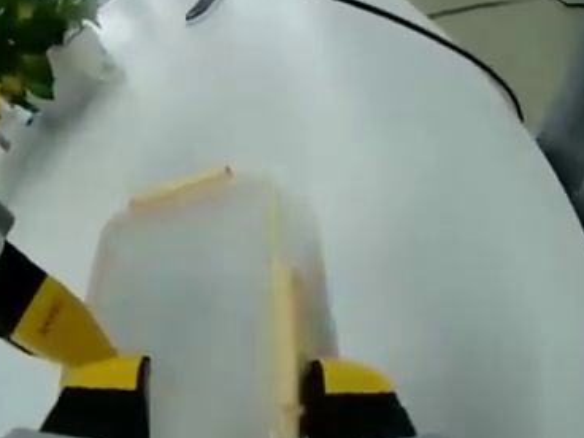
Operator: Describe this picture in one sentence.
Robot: A gripper with yellow and black fingers is over a translucent box with yellow clips on a white table with a curved edge, with a green leafy plant nearby.
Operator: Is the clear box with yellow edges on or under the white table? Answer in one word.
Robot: On
Operator: Between the spot at (76, 348) and the round white table at pixel (395, 146), which is further from where the shot was taken?
Robot: the round white table at pixel (395, 146)
Operator: Could you work out the distance between the spot at (73, 410) and the potted plant at pixel (23, 19)? Give it in centimetres. A rough figure will do.
Robot: 57 centimetres
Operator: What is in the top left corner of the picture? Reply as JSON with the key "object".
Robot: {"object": "plant"}
Operator: Report the depth difference of the potted plant at pixel (23, 19) with respect to the spot at (489, 229). Give it in centimetres. A rough figure will do.
Robot: 15 centimetres
